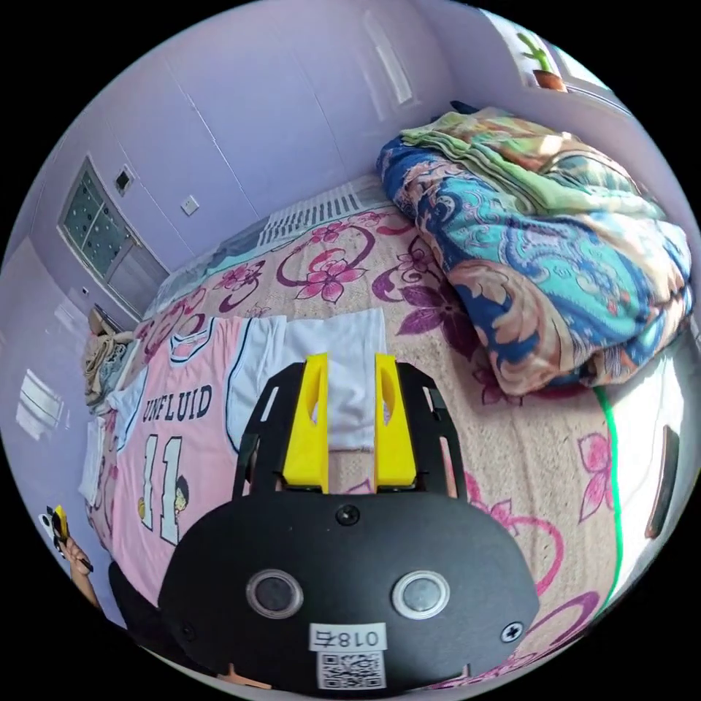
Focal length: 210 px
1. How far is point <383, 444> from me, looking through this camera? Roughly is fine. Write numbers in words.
Seven centimetres
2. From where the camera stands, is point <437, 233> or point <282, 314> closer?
Point <437, 233>
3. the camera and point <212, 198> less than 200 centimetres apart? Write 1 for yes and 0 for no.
1
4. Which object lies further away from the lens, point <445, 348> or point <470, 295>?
Point <445, 348>
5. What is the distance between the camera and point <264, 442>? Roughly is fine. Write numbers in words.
Seven centimetres
